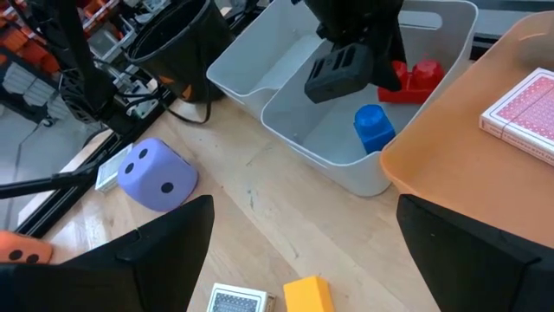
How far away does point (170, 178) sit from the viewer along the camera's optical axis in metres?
0.384

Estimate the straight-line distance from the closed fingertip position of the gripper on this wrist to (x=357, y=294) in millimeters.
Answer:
176

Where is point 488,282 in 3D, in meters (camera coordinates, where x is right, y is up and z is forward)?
(0.050, -0.030, 0.066)

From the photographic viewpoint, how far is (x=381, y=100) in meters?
0.321

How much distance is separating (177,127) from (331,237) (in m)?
0.387

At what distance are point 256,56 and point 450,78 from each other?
0.970 feet

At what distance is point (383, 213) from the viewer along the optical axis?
10.55 inches

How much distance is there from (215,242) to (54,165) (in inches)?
135.66

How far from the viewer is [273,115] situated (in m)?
0.314

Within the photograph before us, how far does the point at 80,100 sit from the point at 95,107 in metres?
0.026

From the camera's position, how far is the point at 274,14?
1.458 feet

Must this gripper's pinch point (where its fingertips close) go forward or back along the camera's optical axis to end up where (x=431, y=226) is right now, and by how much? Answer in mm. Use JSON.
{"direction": "back", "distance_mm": 24}

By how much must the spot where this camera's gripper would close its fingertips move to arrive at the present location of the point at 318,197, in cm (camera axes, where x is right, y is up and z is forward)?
(3.5, -2.5, 20.2)

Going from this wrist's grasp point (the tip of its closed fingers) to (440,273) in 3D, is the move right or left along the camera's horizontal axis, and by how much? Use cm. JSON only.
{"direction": "right", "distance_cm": 3.8}

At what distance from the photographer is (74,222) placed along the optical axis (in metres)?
0.540

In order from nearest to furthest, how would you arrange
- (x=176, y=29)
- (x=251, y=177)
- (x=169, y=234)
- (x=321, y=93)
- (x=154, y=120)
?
(x=169, y=234) < (x=321, y=93) < (x=251, y=177) < (x=176, y=29) < (x=154, y=120)

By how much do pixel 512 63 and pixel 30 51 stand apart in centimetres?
264.4

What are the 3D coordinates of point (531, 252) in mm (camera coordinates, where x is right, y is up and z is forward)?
(56, -21, 62)

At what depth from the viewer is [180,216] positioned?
84 mm

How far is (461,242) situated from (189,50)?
43.2 centimetres

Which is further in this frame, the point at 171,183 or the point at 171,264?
the point at 171,183

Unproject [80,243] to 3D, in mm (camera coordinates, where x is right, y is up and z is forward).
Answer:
(-353, -151, 493)

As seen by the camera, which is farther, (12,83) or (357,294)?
(12,83)

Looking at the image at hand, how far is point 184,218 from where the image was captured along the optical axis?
0.082 m

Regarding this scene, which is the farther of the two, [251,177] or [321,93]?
[251,177]

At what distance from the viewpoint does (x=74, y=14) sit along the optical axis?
377 millimetres

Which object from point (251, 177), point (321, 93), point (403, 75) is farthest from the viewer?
point (251, 177)
